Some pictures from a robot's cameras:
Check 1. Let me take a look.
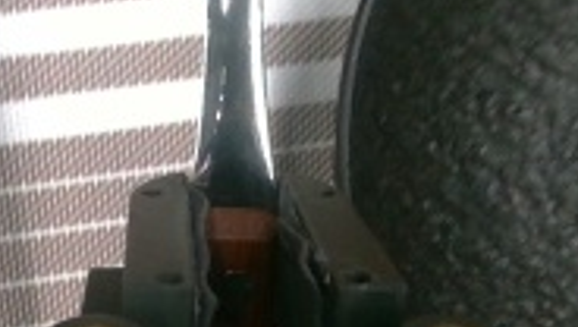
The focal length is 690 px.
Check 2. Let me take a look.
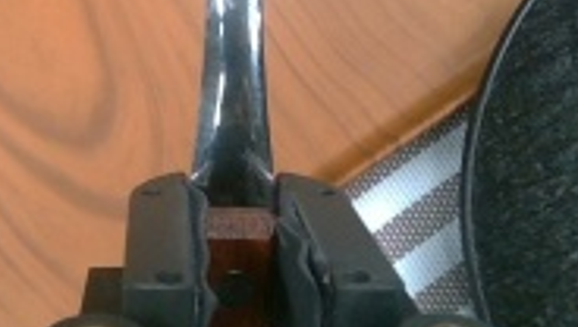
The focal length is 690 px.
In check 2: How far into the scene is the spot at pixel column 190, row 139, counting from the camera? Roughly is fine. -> 8 inches.
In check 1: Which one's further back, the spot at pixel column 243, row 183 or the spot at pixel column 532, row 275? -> The spot at pixel column 532, row 275.
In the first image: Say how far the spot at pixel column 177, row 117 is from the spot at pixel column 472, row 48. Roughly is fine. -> 3 inches.
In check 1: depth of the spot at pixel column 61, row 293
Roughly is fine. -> 7 inches.
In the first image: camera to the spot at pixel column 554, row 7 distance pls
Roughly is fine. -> 8 inches.
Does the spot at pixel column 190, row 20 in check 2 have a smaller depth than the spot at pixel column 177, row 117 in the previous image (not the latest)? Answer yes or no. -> No.
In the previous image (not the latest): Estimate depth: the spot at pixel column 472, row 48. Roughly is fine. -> 8 inches.
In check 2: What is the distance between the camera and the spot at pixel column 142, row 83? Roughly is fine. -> 8 inches.
